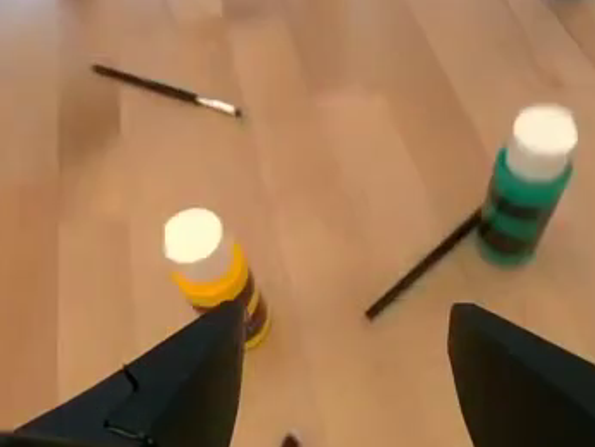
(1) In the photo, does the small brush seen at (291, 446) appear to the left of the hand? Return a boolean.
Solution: True
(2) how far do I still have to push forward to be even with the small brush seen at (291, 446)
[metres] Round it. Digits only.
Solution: 0.12
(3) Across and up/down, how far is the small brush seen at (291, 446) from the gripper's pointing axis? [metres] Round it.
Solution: left: 0.01; down: 0.14
